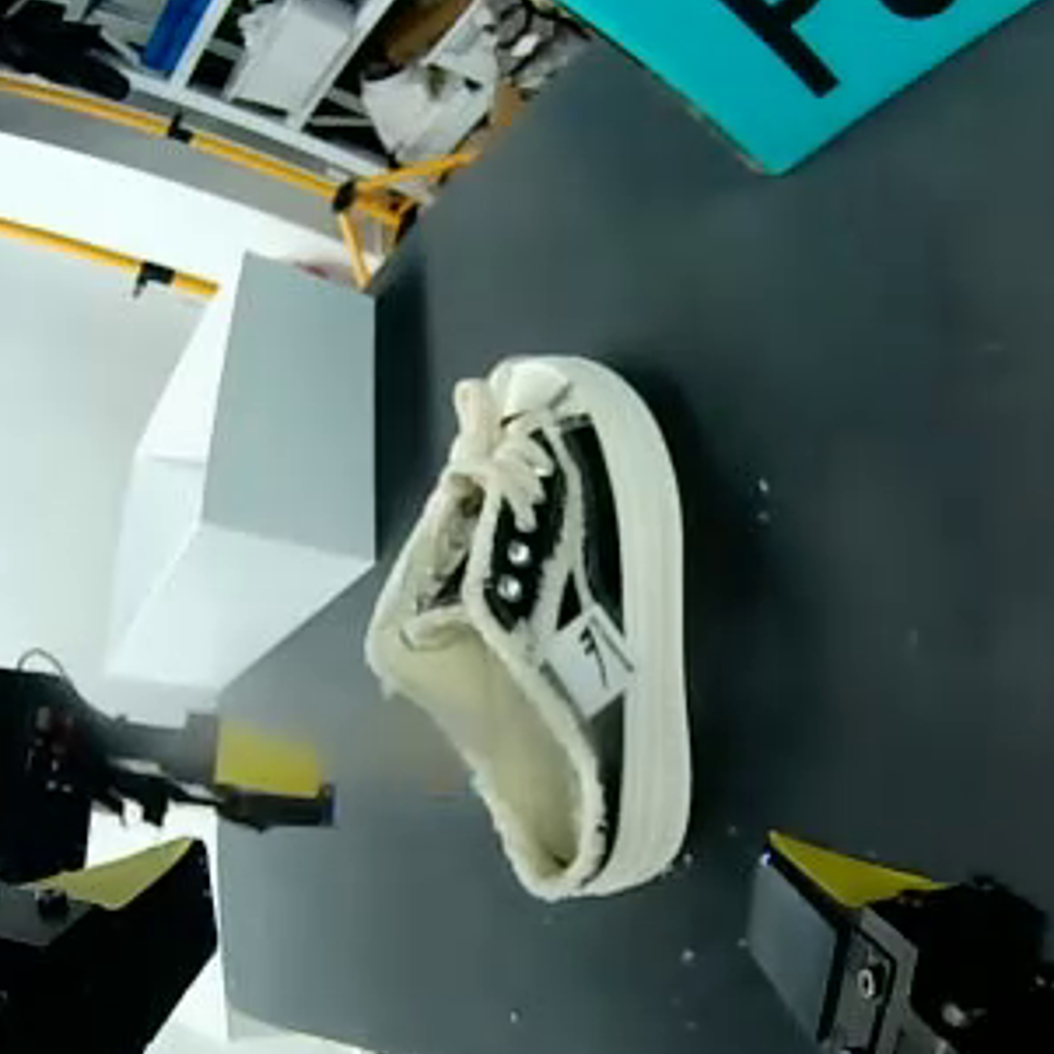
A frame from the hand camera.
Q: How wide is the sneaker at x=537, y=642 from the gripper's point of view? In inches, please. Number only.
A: 5.5
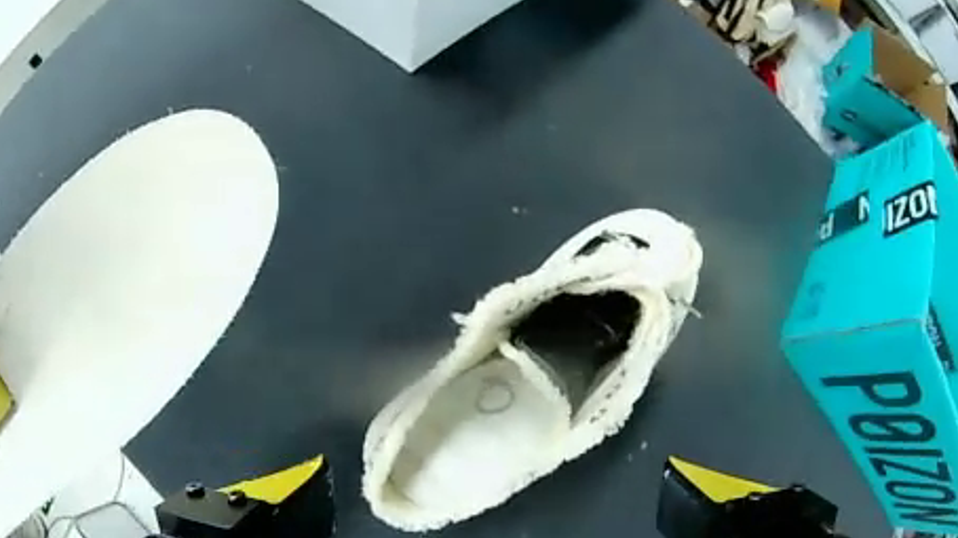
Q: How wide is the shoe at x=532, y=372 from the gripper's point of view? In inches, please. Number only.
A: 3.4
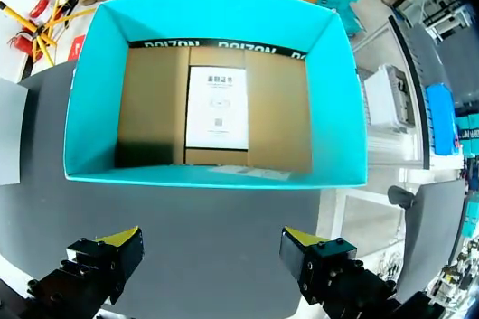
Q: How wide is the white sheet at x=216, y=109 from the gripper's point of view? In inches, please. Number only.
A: 4.4
